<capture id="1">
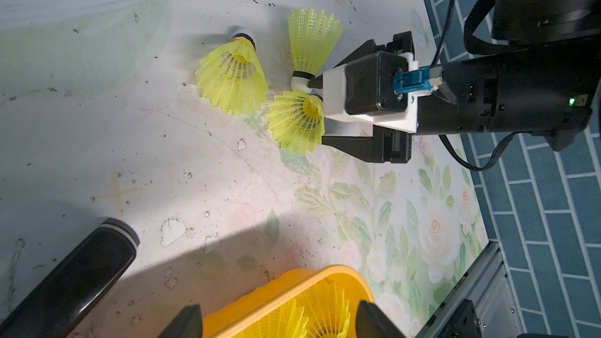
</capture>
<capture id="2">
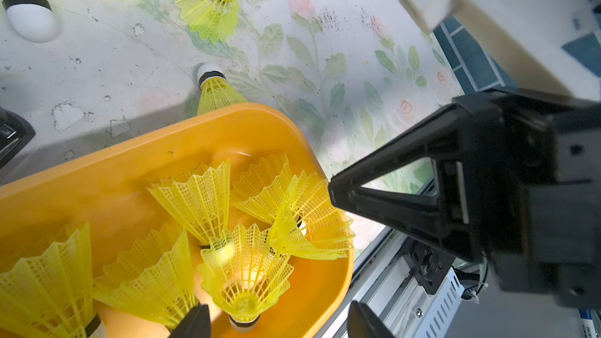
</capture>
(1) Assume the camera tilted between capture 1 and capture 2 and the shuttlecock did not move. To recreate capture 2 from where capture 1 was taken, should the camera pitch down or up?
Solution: Up
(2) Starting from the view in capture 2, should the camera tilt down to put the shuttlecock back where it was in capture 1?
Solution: Yes
